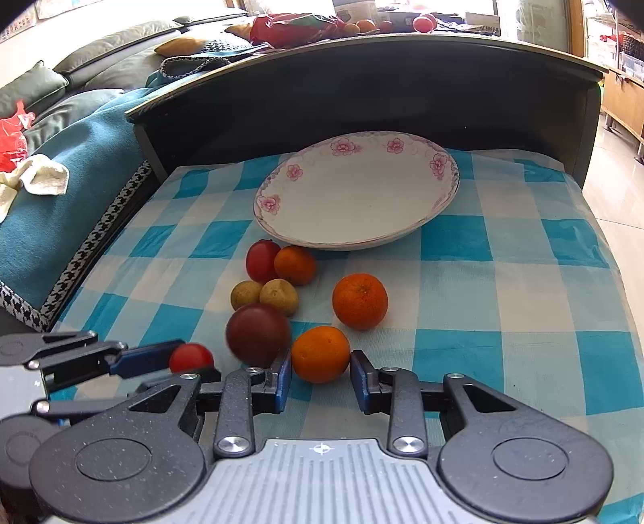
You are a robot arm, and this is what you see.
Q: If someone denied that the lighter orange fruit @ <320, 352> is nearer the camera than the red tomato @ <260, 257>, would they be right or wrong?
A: wrong
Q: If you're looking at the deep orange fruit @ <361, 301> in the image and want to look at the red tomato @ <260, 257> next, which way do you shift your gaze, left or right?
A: left
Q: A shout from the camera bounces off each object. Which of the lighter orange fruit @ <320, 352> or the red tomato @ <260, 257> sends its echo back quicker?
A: the lighter orange fruit
